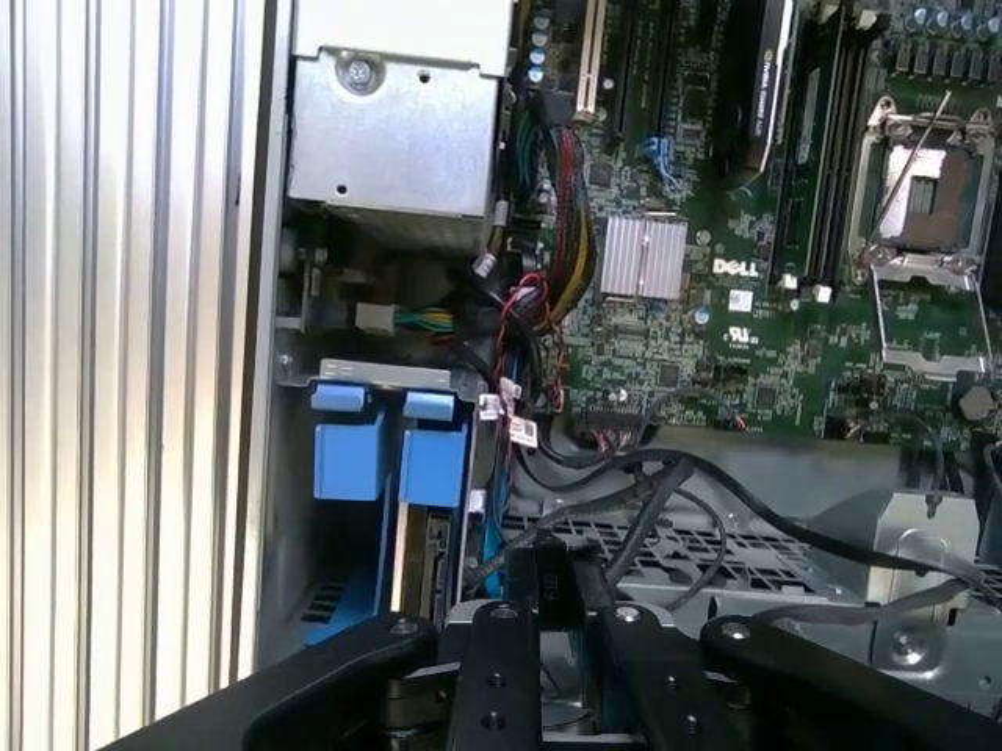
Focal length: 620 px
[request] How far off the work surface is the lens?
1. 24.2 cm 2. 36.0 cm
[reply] 2. 36.0 cm
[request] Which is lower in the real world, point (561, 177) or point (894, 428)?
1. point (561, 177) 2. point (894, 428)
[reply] 2. point (894, 428)
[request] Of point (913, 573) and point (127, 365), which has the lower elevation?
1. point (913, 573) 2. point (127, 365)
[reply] 2. point (127, 365)
